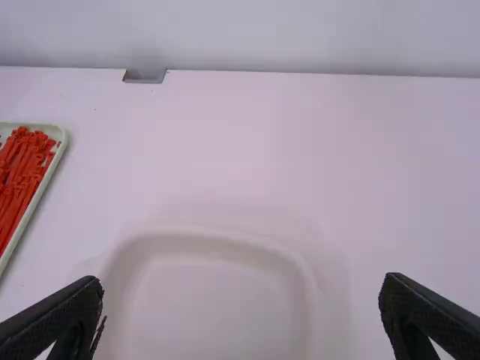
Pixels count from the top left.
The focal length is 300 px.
- What distance is the tray at (55, 133) from the robot's fingertips? Reply in plain English.
- The fingertips are 39.7 cm from the tray at (55, 133).
